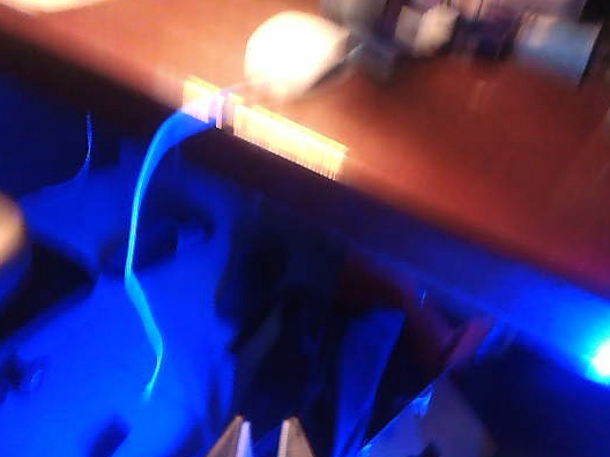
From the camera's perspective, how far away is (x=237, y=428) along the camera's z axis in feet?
0.304

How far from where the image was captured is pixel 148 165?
0.410 metres

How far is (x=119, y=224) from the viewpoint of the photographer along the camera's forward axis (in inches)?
50.83

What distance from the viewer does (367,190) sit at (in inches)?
13.26

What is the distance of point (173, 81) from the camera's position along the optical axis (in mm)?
379

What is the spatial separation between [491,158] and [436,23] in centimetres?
22.3

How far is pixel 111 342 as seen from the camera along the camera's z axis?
3.501ft

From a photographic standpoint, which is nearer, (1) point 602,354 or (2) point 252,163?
(1) point 602,354

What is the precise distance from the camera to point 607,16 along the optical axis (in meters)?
0.682

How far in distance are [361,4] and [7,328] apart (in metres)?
0.433

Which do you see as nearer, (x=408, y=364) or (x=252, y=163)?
(x=252, y=163)

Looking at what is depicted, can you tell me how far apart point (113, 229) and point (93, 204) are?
103 millimetres

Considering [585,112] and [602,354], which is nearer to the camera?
[602,354]

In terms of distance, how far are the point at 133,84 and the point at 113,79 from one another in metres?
0.017

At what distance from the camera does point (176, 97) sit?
1.226ft

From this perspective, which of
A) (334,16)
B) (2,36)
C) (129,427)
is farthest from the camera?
(129,427)

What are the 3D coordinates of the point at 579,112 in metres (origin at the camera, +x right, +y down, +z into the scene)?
(0.243, -0.103, 0.460)

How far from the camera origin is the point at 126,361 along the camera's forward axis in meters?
1.047

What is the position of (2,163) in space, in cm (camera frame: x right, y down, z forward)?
(-65.2, -14.1, 115.1)

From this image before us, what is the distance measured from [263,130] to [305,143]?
0.101 feet

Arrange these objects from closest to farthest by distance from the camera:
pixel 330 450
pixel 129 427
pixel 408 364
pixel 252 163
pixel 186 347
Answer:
pixel 252 163
pixel 330 450
pixel 408 364
pixel 129 427
pixel 186 347

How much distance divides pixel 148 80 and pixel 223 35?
0.097 metres

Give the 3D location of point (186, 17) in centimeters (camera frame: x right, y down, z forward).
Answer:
(-10.3, -18.4, 45.7)
